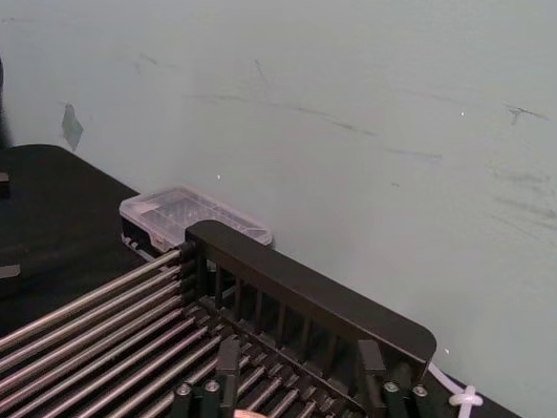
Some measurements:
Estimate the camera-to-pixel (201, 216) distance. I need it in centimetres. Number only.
45.2

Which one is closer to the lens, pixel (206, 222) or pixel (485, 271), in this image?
pixel (485, 271)

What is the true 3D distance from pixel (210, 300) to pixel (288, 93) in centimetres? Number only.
20.1

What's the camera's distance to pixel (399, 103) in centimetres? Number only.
31.5

